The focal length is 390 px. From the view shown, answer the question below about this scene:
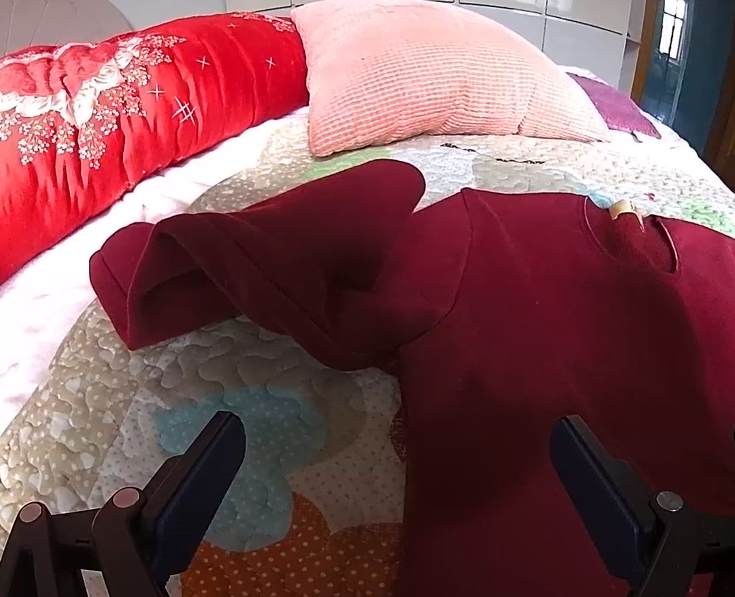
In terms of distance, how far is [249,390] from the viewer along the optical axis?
195mm

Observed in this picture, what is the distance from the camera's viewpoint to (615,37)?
4.238ft

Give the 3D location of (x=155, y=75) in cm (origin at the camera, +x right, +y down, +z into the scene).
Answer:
(-25.4, -26.3, 35.4)

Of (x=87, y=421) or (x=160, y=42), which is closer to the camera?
(x=87, y=421)

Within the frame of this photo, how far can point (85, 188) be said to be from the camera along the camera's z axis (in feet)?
1.037

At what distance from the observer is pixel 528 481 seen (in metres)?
0.137

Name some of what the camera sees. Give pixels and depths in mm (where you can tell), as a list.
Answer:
- duvet (86, 111)
- quilt (276, 535): 136 mm

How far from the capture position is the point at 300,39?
1.763ft

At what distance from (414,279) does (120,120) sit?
360 millimetres

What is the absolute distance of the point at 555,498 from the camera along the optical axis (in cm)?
12.9

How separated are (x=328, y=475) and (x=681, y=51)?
3.355m

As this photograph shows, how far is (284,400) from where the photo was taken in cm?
18.9

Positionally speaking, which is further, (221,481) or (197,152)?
(197,152)

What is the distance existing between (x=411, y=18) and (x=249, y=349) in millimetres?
442

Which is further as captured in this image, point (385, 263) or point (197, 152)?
point (197, 152)

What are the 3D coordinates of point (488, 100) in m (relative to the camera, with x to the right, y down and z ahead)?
(0.137, -0.235, 0.400)

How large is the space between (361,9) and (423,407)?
0.533 m

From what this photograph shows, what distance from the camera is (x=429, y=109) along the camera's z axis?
390 mm
